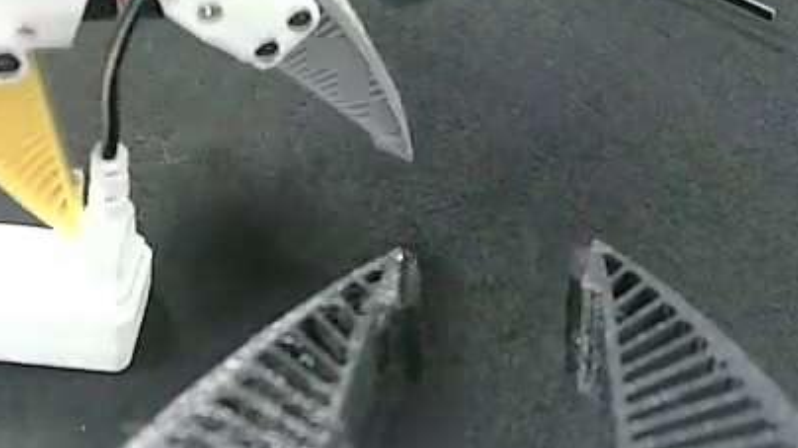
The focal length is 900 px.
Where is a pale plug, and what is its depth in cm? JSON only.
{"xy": [105, 188], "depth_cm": 20.7}
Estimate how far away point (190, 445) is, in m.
0.093
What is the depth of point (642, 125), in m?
0.289
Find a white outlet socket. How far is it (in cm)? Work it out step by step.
Position in the image: (12, 295)
Edge pixels: (18, 361), (22, 225)
Size in the image = √((22 - 18)² + (361 - 225)²) = 136 px
Physical size ≈ 3.3 cm
Distance = focal length × physical size / size in the image = 900 × 3.3 / 136 = 21.8 cm
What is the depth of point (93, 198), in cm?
20.7
